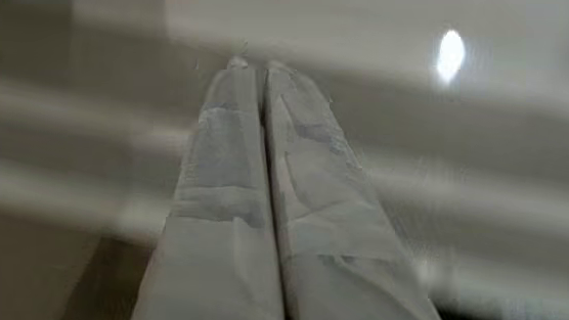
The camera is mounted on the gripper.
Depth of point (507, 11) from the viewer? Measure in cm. approximately 47.9 centimeters
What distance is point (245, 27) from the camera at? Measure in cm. approximately 48.6 centimeters
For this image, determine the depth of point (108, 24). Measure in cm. approximately 48.2 centimeters
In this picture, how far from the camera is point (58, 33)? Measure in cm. approximately 45.1 centimeters
